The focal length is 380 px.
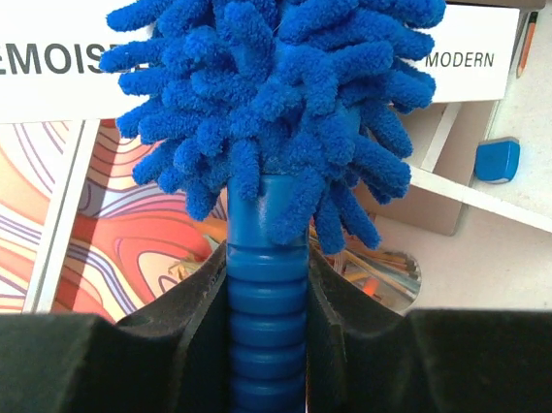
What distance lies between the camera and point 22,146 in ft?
1.49

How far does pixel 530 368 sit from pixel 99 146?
0.54 m

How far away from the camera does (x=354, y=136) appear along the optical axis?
0.10 m

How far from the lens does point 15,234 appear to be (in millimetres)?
455

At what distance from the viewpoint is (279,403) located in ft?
0.34

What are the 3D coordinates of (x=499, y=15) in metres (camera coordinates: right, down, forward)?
(0.106, -0.091, 0.181)

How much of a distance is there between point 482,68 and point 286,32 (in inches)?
5.52

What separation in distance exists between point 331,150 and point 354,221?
0.03 m

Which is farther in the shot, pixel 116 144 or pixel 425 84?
pixel 116 144

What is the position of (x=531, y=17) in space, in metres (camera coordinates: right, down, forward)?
(0.309, -0.229, 0.460)

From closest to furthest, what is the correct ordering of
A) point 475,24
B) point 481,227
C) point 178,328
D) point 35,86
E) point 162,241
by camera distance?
1. point 178,328
2. point 35,86
3. point 475,24
4. point 481,227
5. point 162,241

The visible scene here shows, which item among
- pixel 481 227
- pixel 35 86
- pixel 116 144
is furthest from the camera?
pixel 116 144

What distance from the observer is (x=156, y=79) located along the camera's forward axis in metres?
0.10

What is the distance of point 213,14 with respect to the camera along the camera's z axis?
3.72 inches

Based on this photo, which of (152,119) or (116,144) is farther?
(116,144)

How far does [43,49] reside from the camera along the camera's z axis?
116mm

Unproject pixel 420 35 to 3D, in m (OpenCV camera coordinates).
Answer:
(0.038, -0.045, 0.099)

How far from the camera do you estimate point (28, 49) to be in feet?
0.38

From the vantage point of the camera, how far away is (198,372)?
0.07 metres

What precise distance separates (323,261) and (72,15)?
109 mm

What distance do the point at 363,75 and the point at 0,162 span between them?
1.634ft

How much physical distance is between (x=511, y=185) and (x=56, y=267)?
544mm

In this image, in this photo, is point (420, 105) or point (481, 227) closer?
point (420, 105)
